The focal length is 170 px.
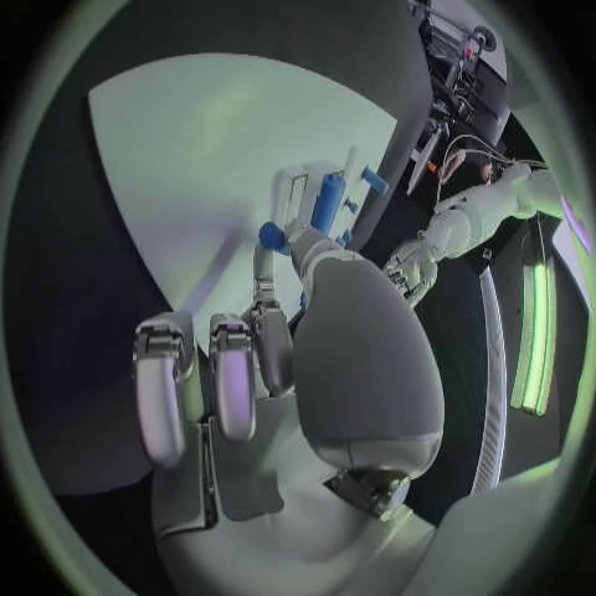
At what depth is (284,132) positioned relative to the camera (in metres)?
0.102

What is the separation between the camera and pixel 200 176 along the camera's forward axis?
0.080 m

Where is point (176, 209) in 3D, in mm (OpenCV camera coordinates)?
(-70, -42, 80)

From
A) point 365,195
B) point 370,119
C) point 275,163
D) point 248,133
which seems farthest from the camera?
point 365,195

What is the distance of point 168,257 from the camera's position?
0.092 meters

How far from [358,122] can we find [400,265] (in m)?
0.277

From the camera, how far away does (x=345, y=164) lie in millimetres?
186

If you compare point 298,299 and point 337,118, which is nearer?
point 337,118

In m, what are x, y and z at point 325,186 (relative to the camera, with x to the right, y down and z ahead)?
(0.029, -0.081, 0.139)

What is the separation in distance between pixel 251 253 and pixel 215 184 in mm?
73

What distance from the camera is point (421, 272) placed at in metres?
0.315

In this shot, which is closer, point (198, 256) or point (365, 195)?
point (198, 256)

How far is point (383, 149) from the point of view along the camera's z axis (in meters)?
0.242

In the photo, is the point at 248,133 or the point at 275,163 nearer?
the point at 248,133

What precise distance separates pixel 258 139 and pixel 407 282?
371mm

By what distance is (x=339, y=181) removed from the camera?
144 millimetres

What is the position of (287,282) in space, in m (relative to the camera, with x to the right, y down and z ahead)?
(-0.010, -0.019, 0.262)

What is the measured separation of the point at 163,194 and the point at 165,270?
4.3 cm

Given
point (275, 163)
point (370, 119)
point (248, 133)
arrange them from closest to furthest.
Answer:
point (248, 133)
point (275, 163)
point (370, 119)

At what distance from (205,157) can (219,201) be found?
0.028 metres

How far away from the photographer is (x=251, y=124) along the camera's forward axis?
3.24 inches

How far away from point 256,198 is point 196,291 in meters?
0.080

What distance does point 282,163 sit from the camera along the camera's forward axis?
0.120 m
